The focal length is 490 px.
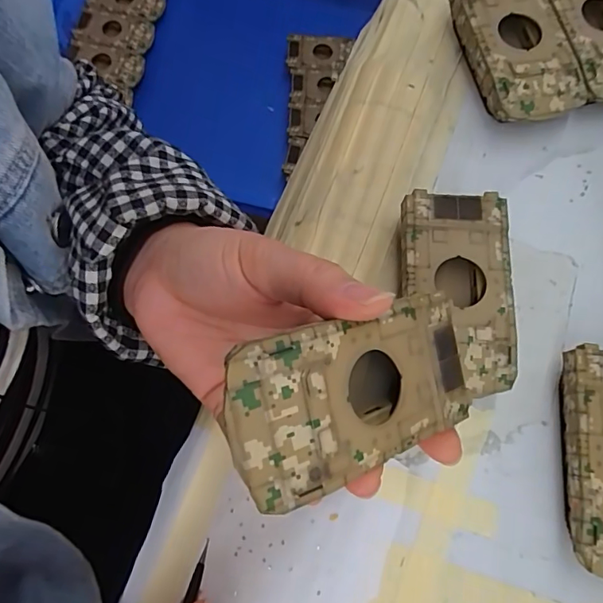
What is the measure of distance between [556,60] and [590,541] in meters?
0.24

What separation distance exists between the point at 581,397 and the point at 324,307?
0.450ft

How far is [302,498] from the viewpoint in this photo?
0.467 ft

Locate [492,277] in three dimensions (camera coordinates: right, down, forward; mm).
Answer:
(90, -12, 231)

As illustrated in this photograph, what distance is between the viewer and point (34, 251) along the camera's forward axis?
21.7 cm

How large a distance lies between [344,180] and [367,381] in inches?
4.92

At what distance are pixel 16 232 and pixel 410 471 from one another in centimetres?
20.7

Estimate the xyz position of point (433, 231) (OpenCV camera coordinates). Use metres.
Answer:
(0.064, -0.034, 0.236)

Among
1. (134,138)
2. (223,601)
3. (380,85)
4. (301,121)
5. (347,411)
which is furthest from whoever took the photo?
(301,121)

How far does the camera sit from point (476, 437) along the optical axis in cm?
23.4

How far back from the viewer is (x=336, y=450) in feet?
0.49

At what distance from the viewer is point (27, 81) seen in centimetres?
22.8

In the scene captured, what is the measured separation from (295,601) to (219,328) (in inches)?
4.89

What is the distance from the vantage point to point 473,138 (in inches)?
10.97

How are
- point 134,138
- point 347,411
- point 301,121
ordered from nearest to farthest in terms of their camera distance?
point 347,411
point 134,138
point 301,121

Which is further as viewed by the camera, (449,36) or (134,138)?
(449,36)

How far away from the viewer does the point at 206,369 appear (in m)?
0.21

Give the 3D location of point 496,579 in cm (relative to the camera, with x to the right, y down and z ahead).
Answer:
(8.6, 12.4, 21.7)

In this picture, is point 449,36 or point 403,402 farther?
point 449,36

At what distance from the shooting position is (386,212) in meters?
0.26

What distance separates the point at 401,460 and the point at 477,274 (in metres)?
0.10

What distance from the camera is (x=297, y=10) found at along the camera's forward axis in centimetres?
68.5

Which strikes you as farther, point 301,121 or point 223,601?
point 301,121
